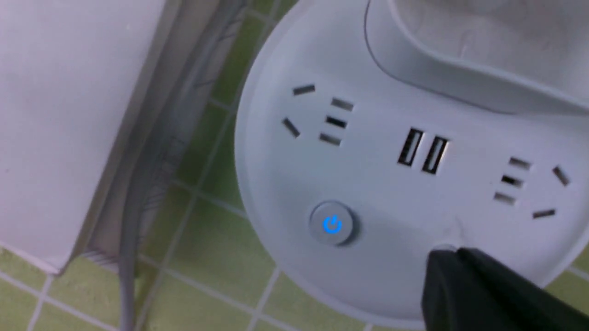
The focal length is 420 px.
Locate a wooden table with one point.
I don't see a wooden table.
How far into the scene is the spot at [553, 30], counting from the camera? Reply in plain English.
Its depth is about 141 mm.
Does the photo show a blue-lit power button? True or false?
True.
So how far is the spot at [509, 246] from the spot at [109, 215]? Reply in plain English.
Approximately 160 mm.
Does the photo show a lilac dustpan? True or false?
False.
